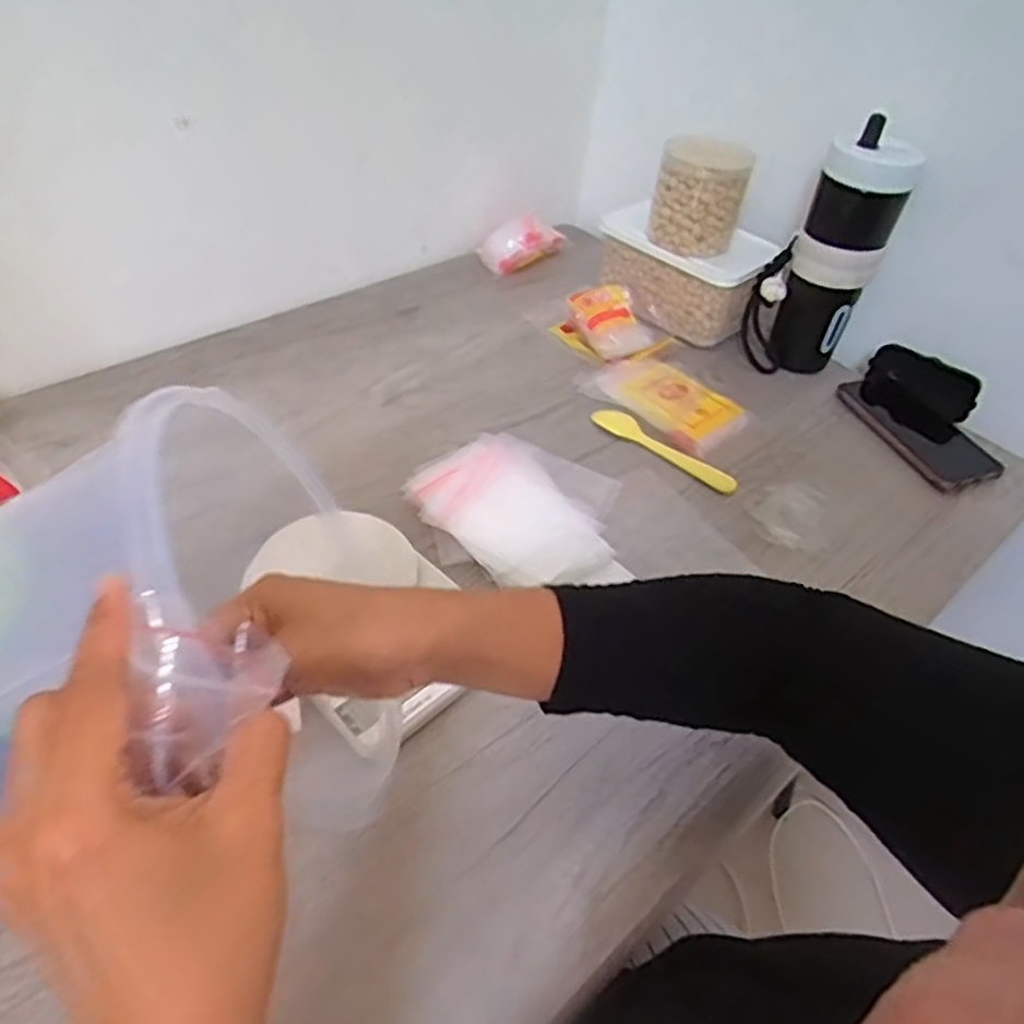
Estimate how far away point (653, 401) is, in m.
0.77
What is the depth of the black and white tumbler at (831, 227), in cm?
78.7
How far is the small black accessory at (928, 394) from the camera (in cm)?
81.2
